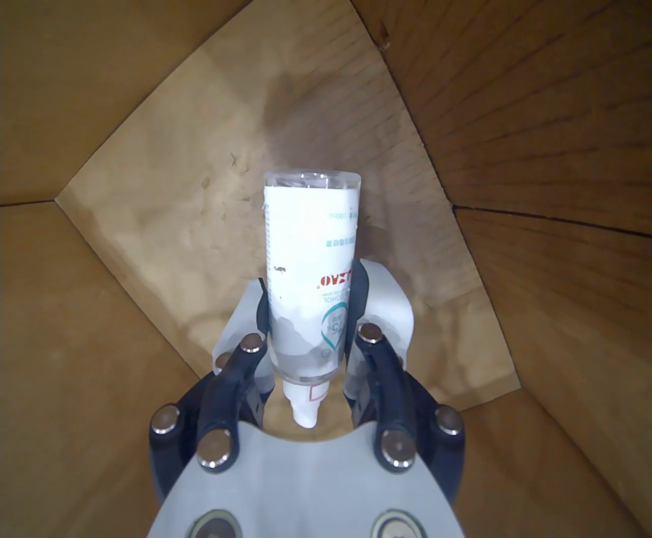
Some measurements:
Need to know if the bottle at (x=307, y=240) is further from the camera than the point at (x=214, y=437).
Yes.

Need to know if the point at (x=356, y=100) is further from the camera than the point at (x=507, y=134).
Yes.

Need to know if the point at (x=134, y=54) is further from the camera than the point at (x=214, y=141).
No.

Need to know if the point at (x=331, y=296) is further from the camera than the point at (x=104, y=399).
No.

how far is the point at (x=214, y=141) from the bottle at (x=307, y=240) in real life
Measure in centimeters.
9.6

